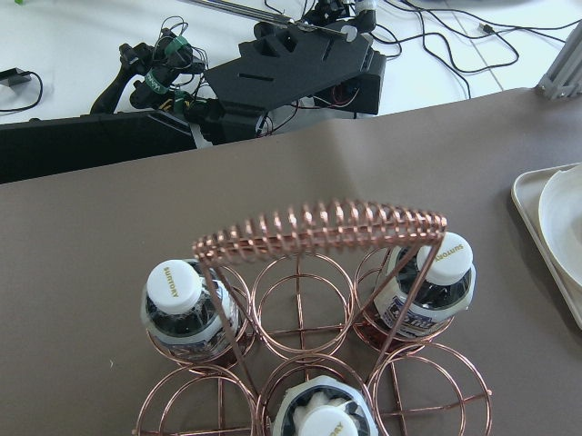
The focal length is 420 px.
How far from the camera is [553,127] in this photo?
0.581 metres

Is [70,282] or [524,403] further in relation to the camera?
[70,282]

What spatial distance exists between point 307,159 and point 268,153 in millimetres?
53

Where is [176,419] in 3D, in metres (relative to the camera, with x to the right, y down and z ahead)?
(-0.112, 0.195, 0.413)

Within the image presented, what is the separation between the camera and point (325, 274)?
1.586ft

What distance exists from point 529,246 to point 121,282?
0.476 m

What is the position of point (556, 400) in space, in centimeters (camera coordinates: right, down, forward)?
(26.4, 17.9, 41.8)

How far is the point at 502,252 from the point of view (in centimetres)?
49.4

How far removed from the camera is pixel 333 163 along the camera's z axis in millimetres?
557

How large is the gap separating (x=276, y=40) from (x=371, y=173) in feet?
0.893

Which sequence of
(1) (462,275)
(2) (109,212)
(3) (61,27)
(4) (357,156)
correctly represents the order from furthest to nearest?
(3) (61,27)
(4) (357,156)
(2) (109,212)
(1) (462,275)

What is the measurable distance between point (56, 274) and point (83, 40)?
574 mm

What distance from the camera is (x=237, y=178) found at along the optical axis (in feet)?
1.796

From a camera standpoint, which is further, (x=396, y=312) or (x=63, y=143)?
(x=63, y=143)

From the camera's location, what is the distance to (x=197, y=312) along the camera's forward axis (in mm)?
275

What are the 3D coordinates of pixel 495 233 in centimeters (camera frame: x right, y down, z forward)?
(24.4, 1.6, 50.6)

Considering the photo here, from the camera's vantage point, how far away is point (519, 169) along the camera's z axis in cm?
54.9

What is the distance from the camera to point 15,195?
0.539 meters

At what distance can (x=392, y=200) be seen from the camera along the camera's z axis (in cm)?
53.0

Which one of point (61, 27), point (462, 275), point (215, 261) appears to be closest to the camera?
point (215, 261)

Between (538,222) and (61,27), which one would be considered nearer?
(538,222)

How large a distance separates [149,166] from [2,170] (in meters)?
0.223

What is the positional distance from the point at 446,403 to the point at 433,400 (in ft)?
0.041
